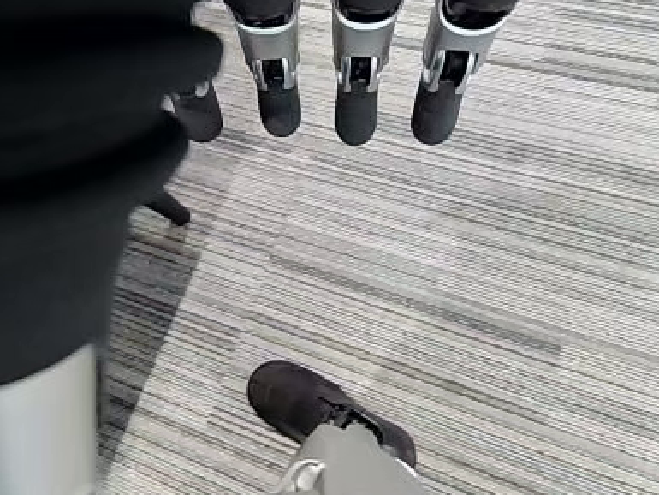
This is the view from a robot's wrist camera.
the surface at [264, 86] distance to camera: 17.7 cm
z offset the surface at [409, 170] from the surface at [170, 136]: 57.4 cm
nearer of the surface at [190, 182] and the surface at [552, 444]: The surface at [552, 444]
